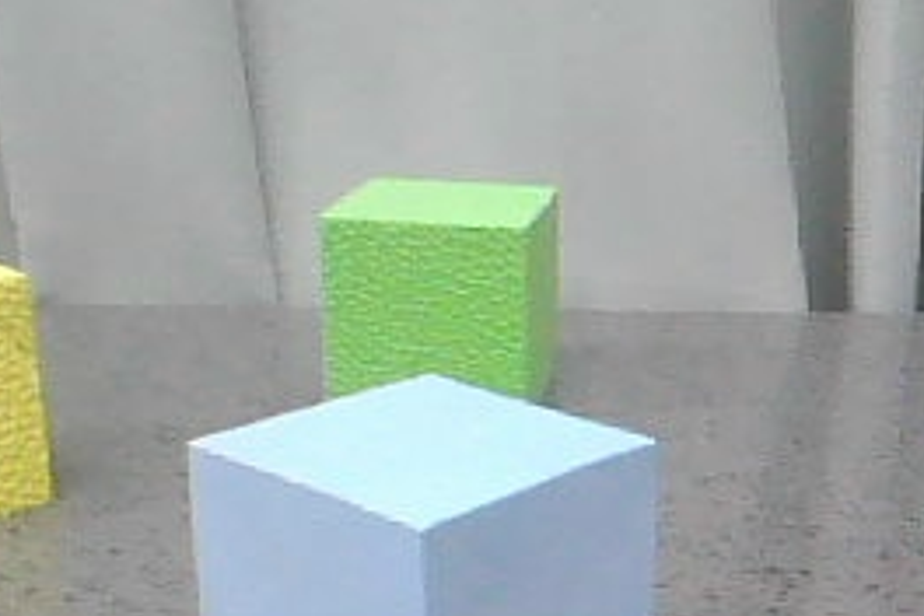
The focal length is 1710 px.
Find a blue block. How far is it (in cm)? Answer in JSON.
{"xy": [421, 551], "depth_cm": 27.2}
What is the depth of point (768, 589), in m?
0.403
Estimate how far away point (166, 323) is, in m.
0.600
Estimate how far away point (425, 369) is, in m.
0.506
